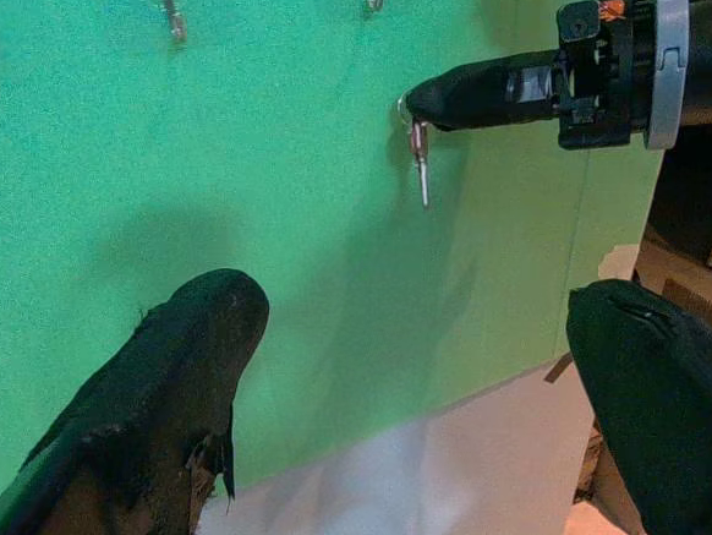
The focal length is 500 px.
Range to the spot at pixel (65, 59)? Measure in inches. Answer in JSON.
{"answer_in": 8}
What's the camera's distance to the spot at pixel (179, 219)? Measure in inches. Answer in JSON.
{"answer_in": 10}
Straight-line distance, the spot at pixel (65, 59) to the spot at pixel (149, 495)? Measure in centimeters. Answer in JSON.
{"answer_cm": 20}
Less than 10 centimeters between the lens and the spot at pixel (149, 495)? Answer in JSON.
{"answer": true}
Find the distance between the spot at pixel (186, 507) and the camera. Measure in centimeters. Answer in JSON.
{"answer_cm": 7}
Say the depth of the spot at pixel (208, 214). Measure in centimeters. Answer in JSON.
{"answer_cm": 25}
